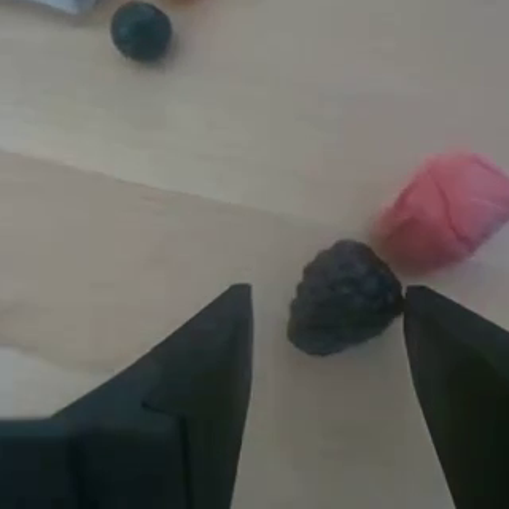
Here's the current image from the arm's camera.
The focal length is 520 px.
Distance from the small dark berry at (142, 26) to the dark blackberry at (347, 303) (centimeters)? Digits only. 8.8
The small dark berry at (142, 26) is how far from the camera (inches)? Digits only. 5.3
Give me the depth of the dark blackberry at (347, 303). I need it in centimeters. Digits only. 11.3
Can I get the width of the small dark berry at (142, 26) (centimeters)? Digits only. 1.5
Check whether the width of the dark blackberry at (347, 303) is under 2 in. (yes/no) yes
